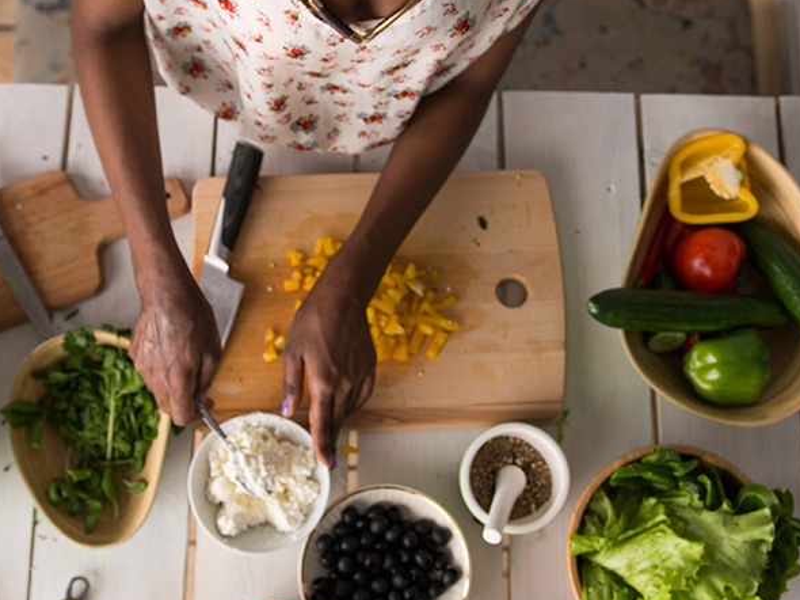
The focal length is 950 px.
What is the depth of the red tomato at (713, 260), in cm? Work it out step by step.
Edge pixels: (671, 259), (745, 259)
Physical size ~ 10.4 cm
Apparent size = 745 - 671 = 74 px
Distance from the camera = focal length * physical size / apparent size = 950 * 10.4 / 74 = 133.5 cm
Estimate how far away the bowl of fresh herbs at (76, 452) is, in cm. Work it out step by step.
Edge pixels: (88, 328), (88, 548)
Physical size ~ 31.0 cm
Apparent size = 548 - 328 = 220 px
Distance from the camera = focal length * physical size / apparent size = 950 * 31.0 / 220 = 133.9 cm
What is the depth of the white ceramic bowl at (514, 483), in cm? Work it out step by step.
Edge pixels: (498, 424), (498, 544)
Physical size ~ 16.5 cm
Apparent size = 544 - 424 = 120 px
Distance from the camera = focal length * physical size / apparent size = 950 * 16.5 / 120 = 130.6 cm
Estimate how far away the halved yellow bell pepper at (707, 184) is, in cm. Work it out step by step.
Edge pixels: (712, 130), (712, 226)
Physical size ~ 13.8 cm
Apparent size = 226 - 130 = 96 px
Distance from the camera = focal length * physical size / apparent size = 950 * 13.8 / 96 = 136.6 cm
